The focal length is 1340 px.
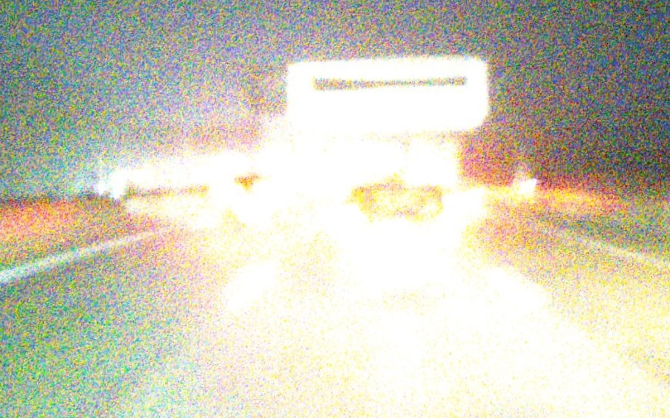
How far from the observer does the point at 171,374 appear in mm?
10622

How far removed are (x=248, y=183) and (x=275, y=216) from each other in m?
1.02

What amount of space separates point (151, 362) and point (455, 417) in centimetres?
337

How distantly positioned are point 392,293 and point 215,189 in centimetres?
1845

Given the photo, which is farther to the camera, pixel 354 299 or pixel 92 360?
pixel 354 299

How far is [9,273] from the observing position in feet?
68.7

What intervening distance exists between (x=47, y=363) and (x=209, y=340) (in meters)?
2.07

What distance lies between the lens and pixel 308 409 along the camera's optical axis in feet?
29.4

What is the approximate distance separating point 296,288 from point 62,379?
5052mm

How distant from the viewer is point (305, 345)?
12.6m

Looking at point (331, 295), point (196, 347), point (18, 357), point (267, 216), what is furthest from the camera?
point (267, 216)

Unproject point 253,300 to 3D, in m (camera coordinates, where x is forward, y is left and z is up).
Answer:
(17.43, 1.06, -1.12)

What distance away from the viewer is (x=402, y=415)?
8.73m

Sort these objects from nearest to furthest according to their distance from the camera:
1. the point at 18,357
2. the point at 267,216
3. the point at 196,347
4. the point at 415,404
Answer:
1. the point at 415,404
2. the point at 18,357
3. the point at 196,347
4. the point at 267,216

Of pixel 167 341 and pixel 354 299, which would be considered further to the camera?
pixel 354 299

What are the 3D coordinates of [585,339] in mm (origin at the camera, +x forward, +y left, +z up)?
(13132, -2468, -1225)

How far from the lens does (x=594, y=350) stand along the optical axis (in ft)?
39.7

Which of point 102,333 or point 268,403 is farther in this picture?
point 102,333

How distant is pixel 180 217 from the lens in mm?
32826

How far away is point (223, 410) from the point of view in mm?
8818

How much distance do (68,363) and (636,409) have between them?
15.4 feet

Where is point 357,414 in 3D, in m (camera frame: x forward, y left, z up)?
(8.73, -0.15, -1.27)

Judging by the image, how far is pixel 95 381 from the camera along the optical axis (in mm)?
10170
